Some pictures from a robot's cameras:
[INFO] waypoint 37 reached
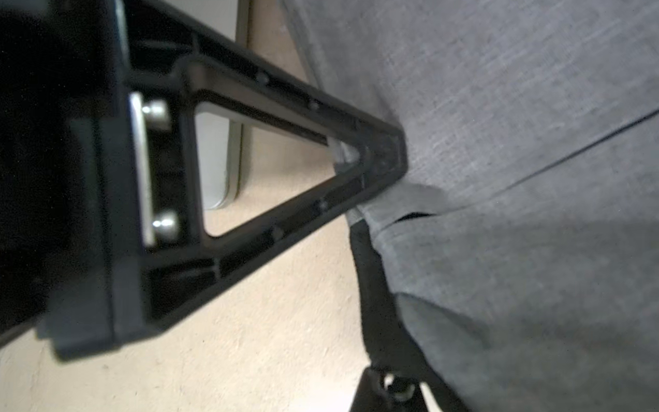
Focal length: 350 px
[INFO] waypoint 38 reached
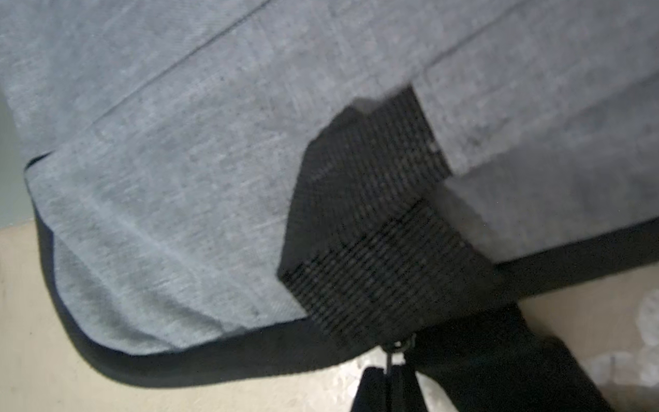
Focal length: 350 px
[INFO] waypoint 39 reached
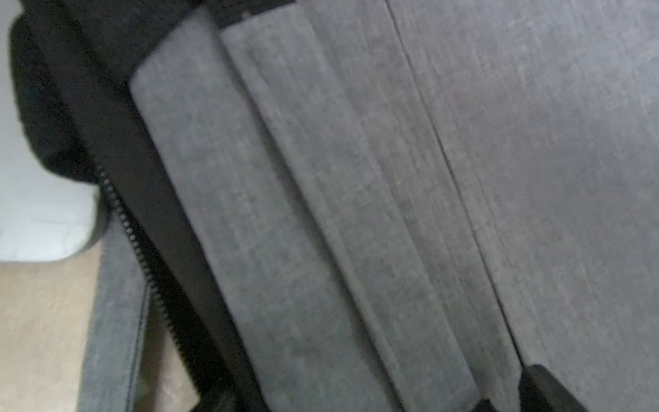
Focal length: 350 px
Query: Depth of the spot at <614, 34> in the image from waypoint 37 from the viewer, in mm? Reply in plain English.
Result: Relative to the camera, the spot at <614, 34> in the image from waypoint 37 sits at a depth of 84 millimetres.
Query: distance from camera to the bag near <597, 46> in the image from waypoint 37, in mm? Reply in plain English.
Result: In camera coordinates, the bag near <597, 46> in the image from waypoint 37 has a depth of 86 millimetres.
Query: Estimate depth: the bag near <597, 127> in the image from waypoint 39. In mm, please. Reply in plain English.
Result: Looking through the camera, the bag near <597, 127> in the image from waypoint 39 is about 111 millimetres away.
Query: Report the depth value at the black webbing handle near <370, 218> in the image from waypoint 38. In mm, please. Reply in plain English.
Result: The black webbing handle near <370, 218> in the image from waypoint 38 has a depth from the camera of 78 millimetres.
